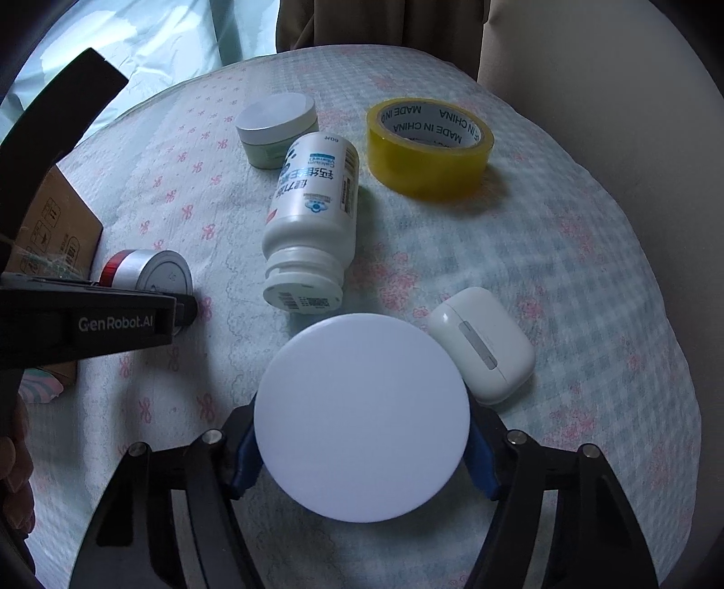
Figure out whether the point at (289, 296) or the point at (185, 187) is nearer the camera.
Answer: The point at (289, 296)
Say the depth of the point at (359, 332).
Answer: 90 millimeters
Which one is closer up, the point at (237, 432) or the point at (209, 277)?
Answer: The point at (237, 432)
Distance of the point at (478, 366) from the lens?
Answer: 119 millimeters
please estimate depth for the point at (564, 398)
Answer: 123 millimeters
